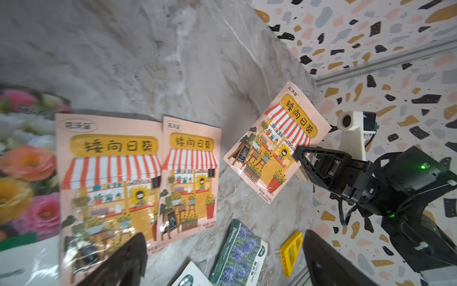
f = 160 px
(1) What is the separation between the fingertips and the packet near (291,125)?
Solution: ~21.8 centimeters.
